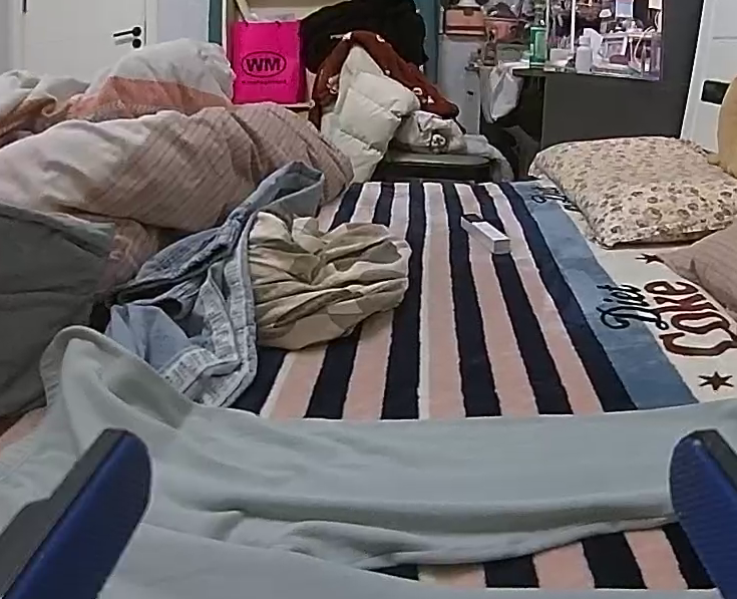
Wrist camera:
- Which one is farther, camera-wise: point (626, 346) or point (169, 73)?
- point (169, 73)
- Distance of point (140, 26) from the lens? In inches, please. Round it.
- 113 inches
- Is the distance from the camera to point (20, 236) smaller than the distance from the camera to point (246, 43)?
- yes
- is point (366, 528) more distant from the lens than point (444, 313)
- no
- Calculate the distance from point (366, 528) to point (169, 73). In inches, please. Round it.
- 32 inches
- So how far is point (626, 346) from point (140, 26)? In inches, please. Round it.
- 121 inches
